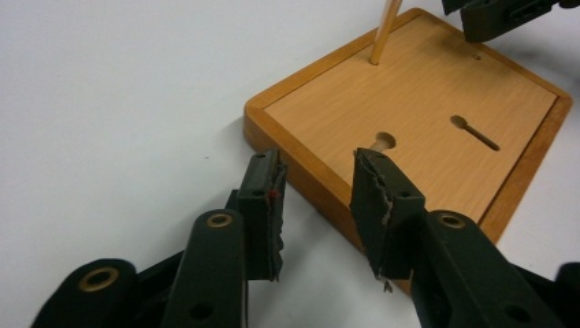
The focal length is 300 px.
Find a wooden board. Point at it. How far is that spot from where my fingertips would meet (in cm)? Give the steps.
Where the fingertips would meet: at (317, 181), depth ≈ 11.2 cm
Wooden board: at (437, 129), depth ≈ 14.8 cm
Forward = object depth − fingertip depth = 14.8 − 11.2 = 3.6 cm
Right of the fingertips ≈ 6.4 cm
Down from the fingertips ≈ -2.4 cm
Distance = √(forward² + right² + down²) = √(3.6² + 6.4² + (-2.4)²) = 7.7 cm
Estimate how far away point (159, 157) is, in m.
0.140
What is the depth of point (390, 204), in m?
0.072
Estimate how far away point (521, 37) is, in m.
0.259
